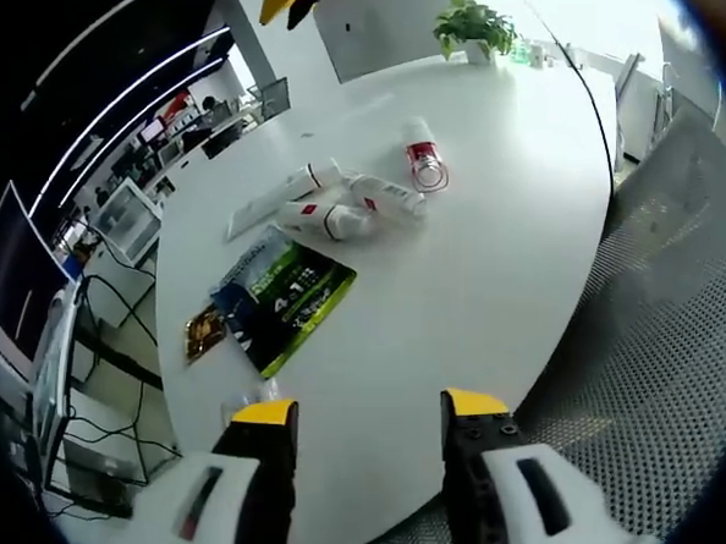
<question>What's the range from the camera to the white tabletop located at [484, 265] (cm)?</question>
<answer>roughly 18.7 cm</answer>
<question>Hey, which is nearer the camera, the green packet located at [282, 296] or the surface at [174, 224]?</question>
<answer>the green packet located at [282, 296]</answer>
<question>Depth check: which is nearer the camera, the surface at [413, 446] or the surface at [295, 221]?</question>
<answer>the surface at [413, 446]</answer>
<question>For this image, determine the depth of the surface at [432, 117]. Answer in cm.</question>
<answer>roughly 40.5 cm</answer>
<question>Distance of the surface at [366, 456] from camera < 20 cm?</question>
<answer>yes</answer>
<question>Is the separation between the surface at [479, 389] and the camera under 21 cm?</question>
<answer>yes</answer>
